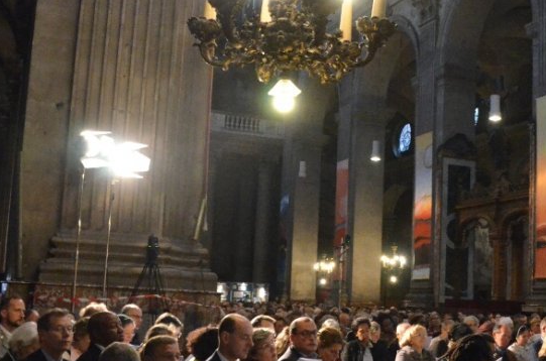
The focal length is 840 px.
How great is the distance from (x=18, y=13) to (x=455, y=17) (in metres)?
9.51

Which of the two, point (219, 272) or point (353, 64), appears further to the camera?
point (219, 272)

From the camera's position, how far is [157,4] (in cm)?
945

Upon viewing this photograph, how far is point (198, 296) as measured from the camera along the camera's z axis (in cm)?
909

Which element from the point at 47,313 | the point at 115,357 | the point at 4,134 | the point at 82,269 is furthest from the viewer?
the point at 4,134

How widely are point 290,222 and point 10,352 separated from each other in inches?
902

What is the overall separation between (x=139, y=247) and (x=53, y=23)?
8.52 ft

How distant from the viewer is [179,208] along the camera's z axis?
30.9ft

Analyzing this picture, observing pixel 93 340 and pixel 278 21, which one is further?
pixel 278 21

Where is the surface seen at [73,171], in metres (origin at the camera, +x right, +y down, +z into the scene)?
(-2.04, -0.09, 9.04)

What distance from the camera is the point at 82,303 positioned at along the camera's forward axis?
27.5 ft

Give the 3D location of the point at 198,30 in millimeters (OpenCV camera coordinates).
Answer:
(-737, -1506, 8612)

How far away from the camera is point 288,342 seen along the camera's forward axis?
6.29m

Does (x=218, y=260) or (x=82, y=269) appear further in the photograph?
(x=218, y=260)

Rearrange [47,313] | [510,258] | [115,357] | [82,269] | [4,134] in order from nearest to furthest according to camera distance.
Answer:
[115,357], [47,313], [82,269], [510,258], [4,134]

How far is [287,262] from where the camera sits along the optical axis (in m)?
27.4

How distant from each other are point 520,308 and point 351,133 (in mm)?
8324

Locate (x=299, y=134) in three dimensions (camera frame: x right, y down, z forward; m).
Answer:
(0.89, -1.52, 27.99)

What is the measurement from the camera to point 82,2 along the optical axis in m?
9.37

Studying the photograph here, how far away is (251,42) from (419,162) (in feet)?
39.0

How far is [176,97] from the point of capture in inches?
374

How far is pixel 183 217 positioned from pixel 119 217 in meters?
0.72

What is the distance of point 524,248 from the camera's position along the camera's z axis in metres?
23.4
